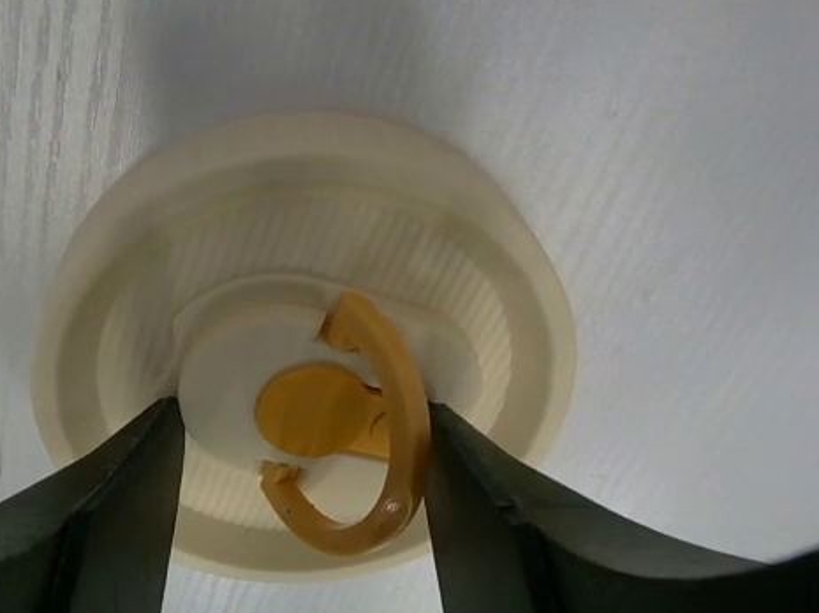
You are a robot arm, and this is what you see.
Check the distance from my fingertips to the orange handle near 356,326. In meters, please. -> 0.030 m.
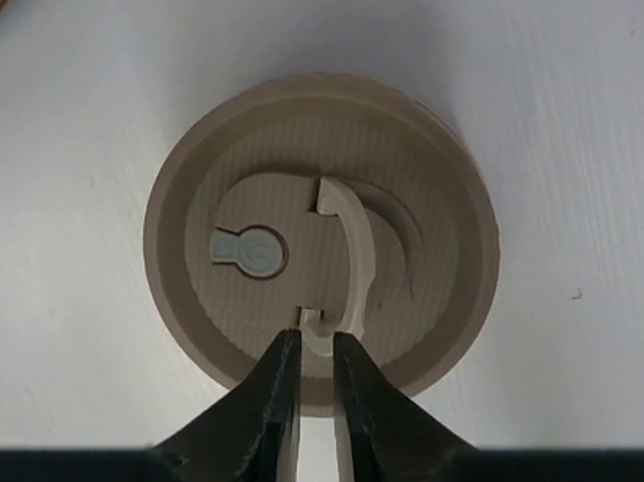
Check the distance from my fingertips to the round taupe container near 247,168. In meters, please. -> 0.071 m.
